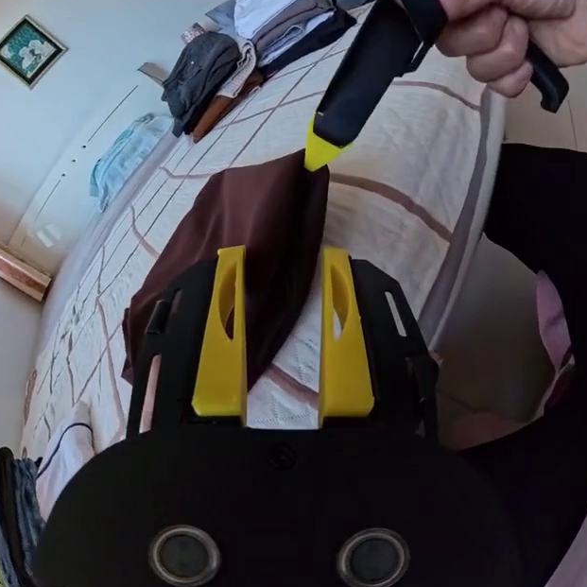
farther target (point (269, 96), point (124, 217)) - point (124, 217)
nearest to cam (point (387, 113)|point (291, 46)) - point (387, 113)
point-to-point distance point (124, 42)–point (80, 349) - 2717 millimetres
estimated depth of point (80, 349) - 550 millimetres
